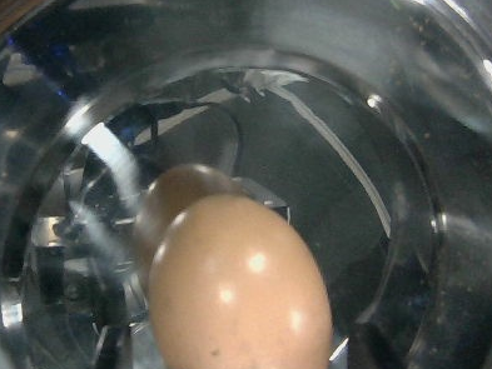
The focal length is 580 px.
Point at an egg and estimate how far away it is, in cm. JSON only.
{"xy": [240, 310], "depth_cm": 13.1}
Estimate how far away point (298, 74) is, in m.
0.249
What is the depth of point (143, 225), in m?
0.226
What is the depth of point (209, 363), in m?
0.131
